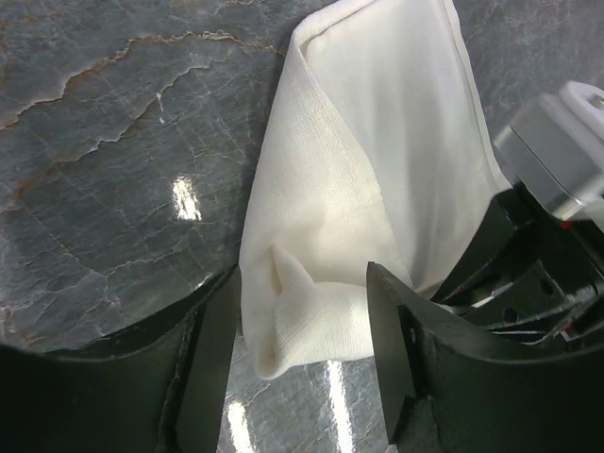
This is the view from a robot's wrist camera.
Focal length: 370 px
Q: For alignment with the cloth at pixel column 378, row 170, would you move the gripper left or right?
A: right
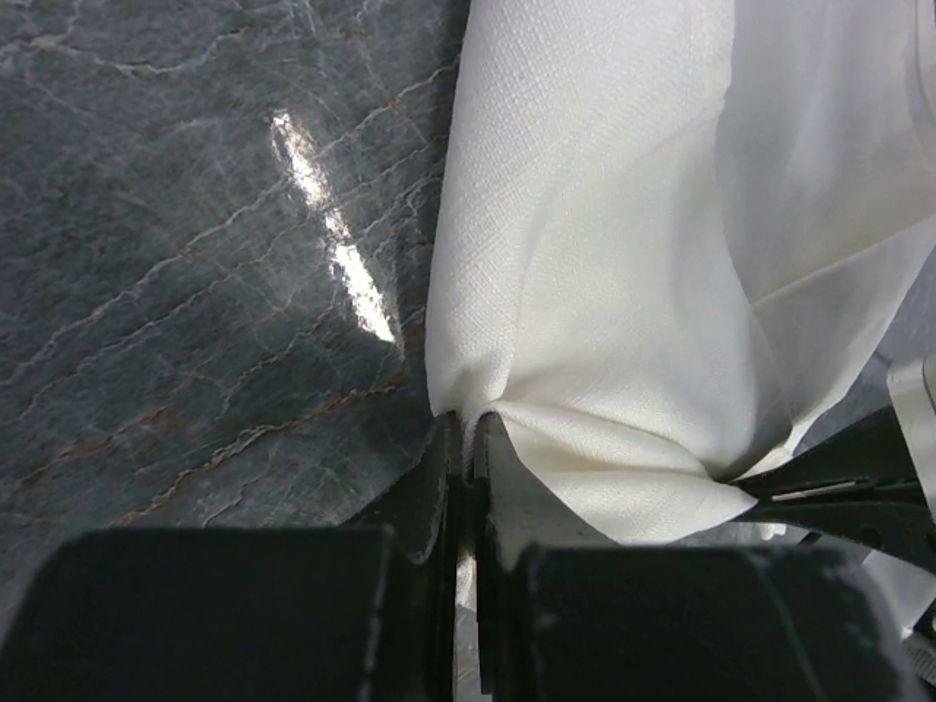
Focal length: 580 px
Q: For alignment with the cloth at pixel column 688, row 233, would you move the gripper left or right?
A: right
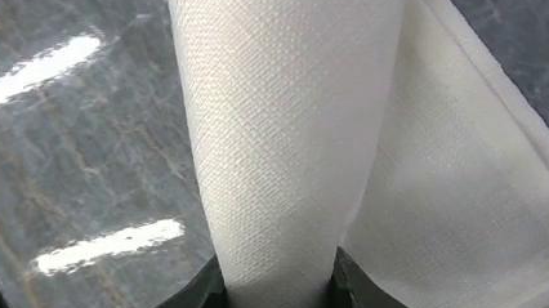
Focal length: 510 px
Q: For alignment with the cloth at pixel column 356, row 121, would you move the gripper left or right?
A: right
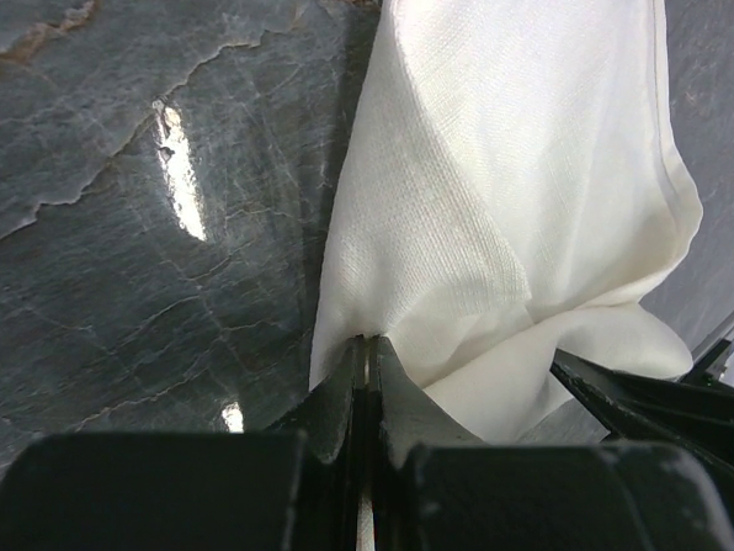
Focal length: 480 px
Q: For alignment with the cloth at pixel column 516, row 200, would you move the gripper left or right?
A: right
